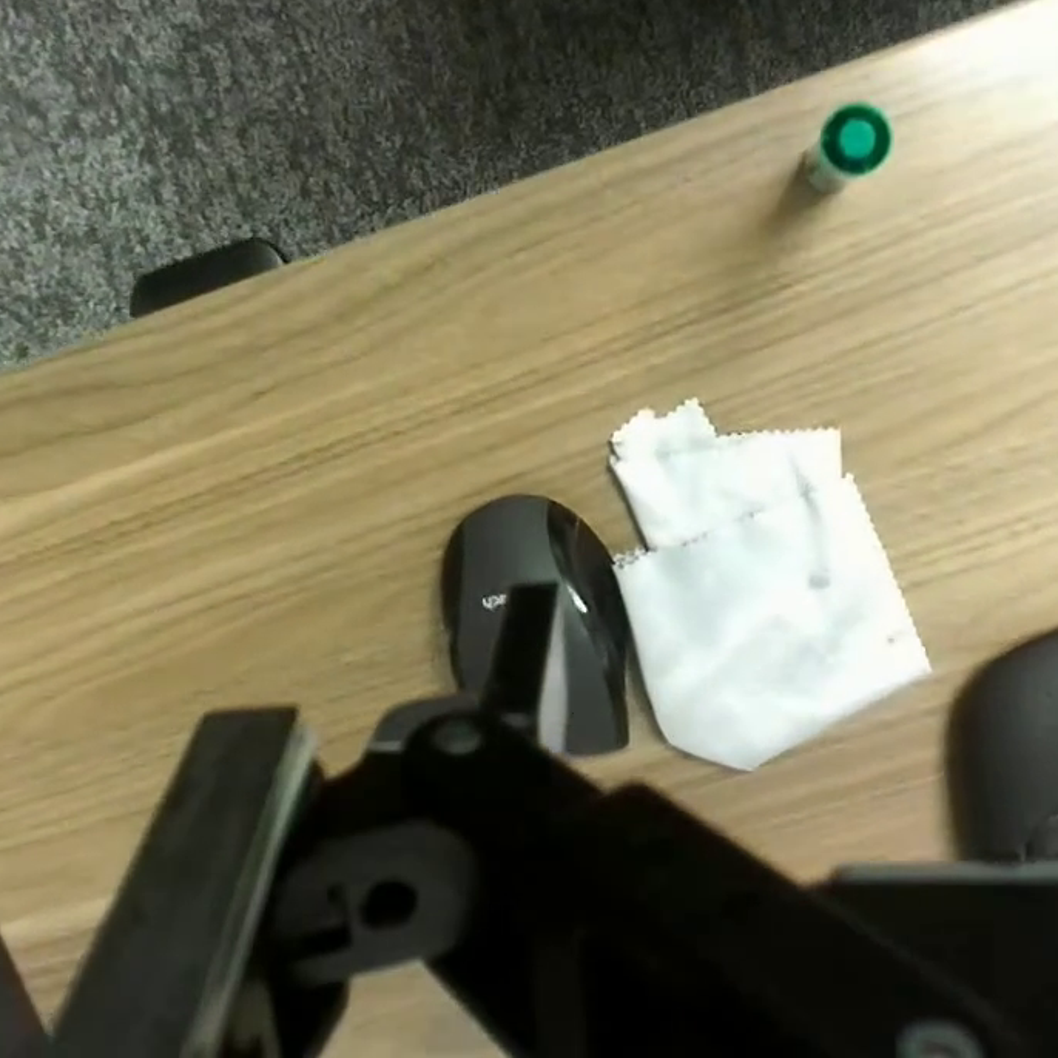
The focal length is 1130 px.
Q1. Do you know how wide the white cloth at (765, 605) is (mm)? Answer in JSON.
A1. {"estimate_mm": 106}

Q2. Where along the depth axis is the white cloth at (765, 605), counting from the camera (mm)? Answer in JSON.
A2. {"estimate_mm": 446}

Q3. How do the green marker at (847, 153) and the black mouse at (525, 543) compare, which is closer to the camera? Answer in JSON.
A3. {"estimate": "green marker"}

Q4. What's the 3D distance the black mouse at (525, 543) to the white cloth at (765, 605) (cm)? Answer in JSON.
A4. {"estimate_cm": 9.8}

